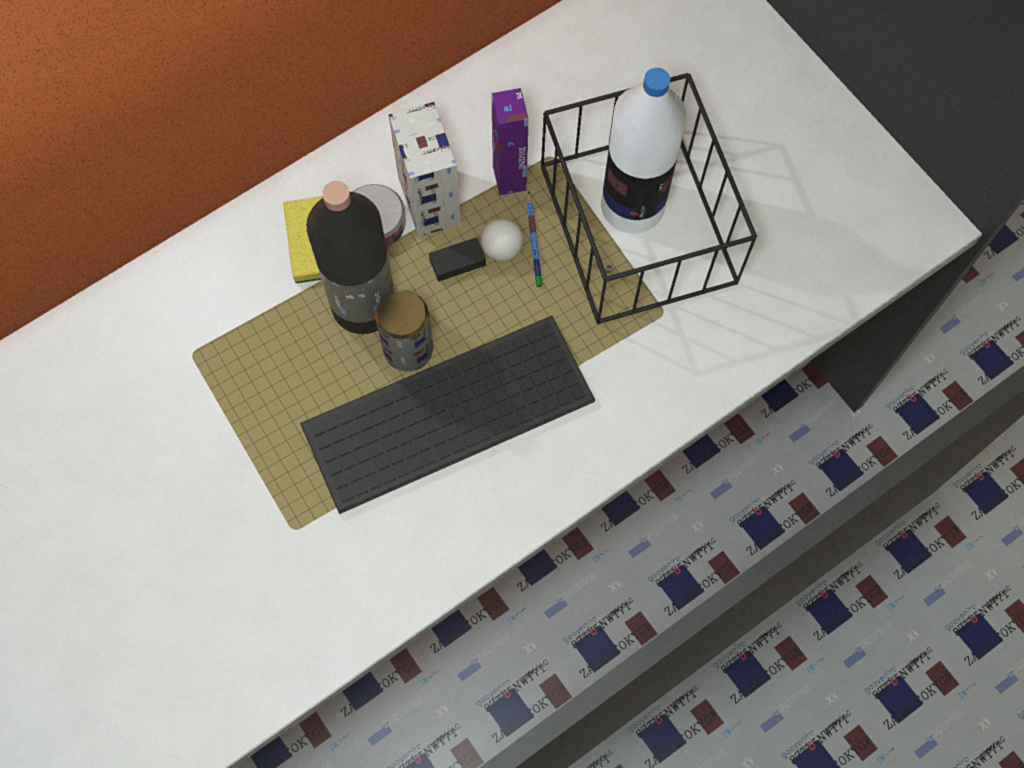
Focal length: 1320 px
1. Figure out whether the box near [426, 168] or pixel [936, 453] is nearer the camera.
pixel [936, 453]
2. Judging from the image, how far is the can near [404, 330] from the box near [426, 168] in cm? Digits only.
21
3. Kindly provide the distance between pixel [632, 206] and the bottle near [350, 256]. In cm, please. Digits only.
41
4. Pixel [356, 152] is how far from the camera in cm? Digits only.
184
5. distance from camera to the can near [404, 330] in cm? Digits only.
162
